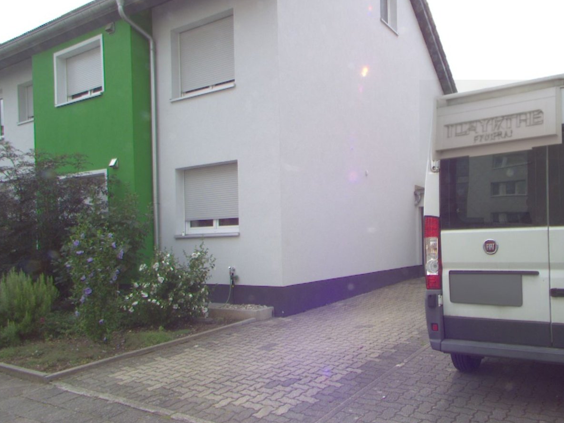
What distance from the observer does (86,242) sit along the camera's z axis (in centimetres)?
743

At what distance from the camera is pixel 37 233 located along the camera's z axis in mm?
8350

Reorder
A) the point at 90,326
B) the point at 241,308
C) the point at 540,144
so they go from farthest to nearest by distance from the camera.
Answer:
the point at 241,308, the point at 90,326, the point at 540,144

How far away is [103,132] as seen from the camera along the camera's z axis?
1031 centimetres

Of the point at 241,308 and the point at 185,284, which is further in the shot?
the point at 241,308

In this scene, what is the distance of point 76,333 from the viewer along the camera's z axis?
7.17m

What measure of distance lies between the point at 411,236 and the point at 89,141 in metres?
8.27

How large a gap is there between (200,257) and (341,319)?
2.48 m

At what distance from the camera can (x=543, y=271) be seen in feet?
10.9

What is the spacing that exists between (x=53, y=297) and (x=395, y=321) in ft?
17.4

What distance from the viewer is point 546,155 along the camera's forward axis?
3.30 meters

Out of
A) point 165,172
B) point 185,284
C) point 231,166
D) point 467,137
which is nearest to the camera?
point 467,137

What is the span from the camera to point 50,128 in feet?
37.7

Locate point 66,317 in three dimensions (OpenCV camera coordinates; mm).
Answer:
(-3405, 1634, 7768)

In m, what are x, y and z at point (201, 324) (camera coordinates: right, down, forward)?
(-1.28, 1.76, 7.64)

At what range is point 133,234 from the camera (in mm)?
8130

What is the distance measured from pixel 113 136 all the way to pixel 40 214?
201cm

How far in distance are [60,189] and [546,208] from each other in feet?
24.6

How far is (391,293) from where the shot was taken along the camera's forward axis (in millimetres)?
10395

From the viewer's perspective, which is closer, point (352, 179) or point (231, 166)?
point (231, 166)

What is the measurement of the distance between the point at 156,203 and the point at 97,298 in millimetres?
3487

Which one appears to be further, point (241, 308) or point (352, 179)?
point (352, 179)

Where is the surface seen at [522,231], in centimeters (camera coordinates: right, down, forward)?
(185, 14, 340)
